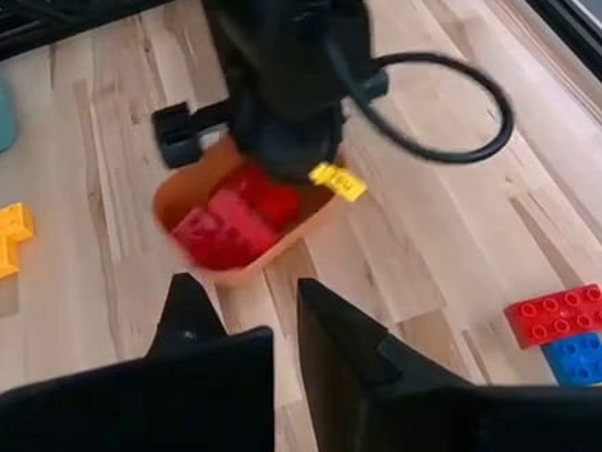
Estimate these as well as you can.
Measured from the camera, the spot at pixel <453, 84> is 46.3 cm away.
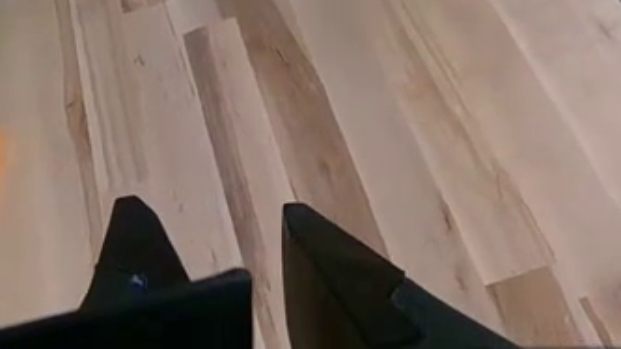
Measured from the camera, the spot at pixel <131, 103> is 44.4 cm away.
